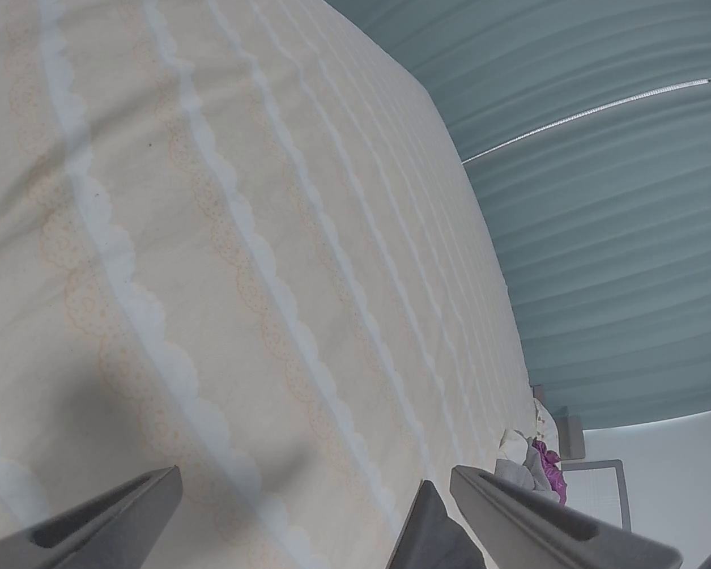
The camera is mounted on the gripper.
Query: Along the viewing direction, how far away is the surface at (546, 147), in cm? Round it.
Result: Maybe 123 centimetres.
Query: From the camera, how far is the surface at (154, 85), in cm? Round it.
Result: Roughly 13 centimetres from the viewpoint.
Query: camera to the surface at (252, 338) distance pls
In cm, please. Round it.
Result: About 14 centimetres from the camera.
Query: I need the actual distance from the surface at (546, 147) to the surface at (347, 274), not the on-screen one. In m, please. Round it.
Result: ~1.50 metres
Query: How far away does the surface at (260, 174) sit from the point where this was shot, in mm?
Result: It's about 186 millimetres away.
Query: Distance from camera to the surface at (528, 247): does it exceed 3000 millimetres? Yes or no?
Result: No.
